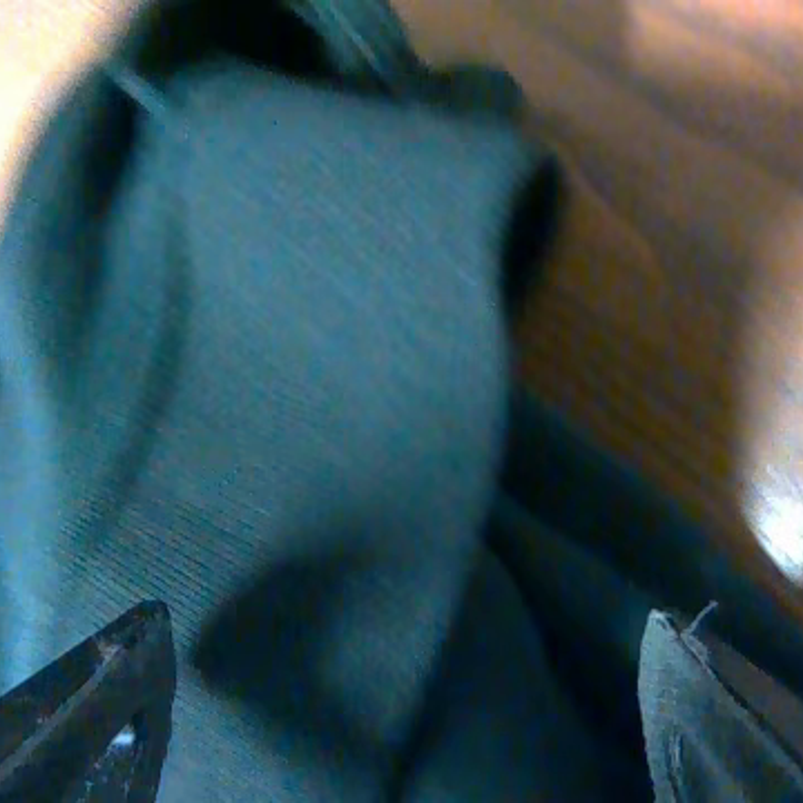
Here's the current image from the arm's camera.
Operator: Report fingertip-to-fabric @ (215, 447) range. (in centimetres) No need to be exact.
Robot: Around 4cm.
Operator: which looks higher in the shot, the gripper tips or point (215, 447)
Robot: Point (215, 447).
